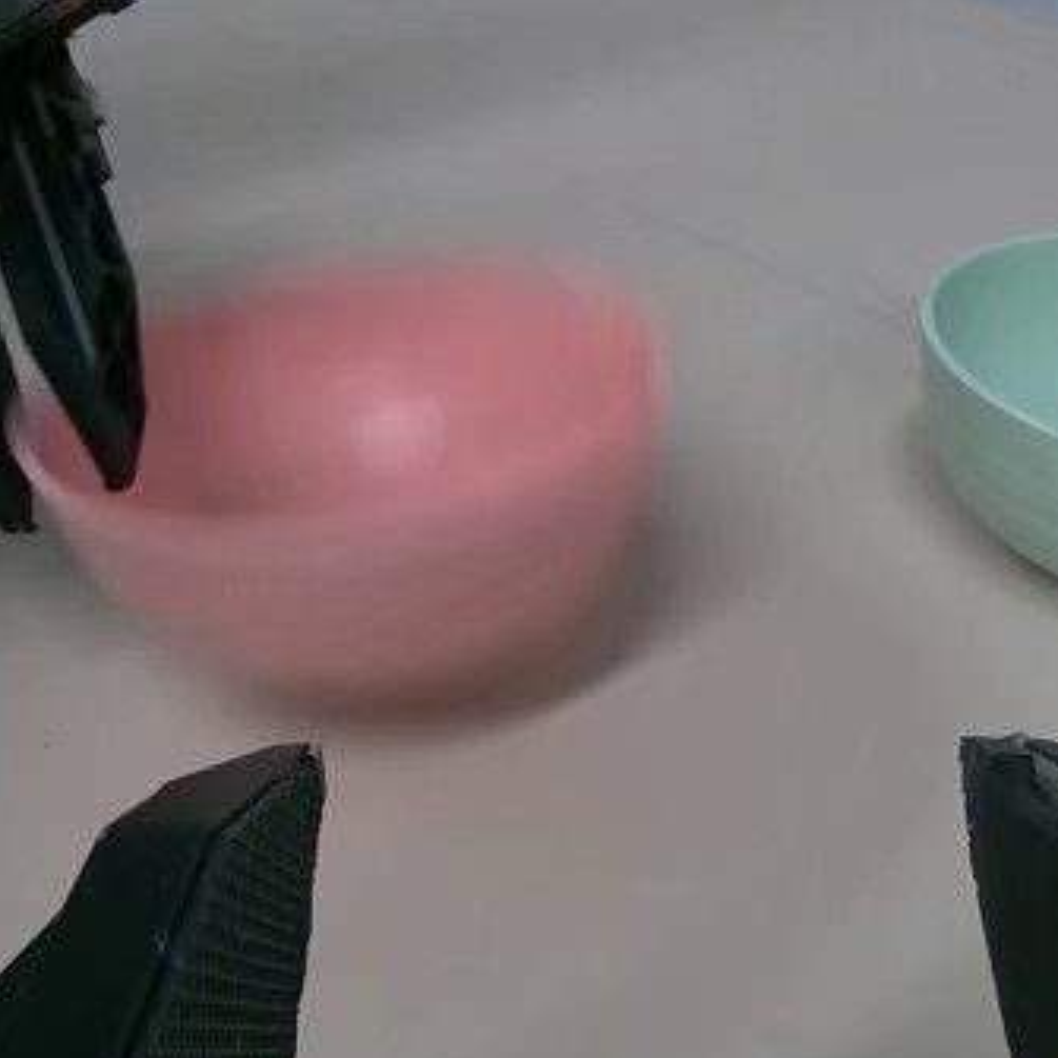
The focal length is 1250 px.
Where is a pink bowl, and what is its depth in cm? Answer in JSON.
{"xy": [348, 427], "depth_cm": 30.0}
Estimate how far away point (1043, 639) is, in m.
0.295
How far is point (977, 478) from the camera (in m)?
0.274
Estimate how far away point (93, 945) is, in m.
0.068
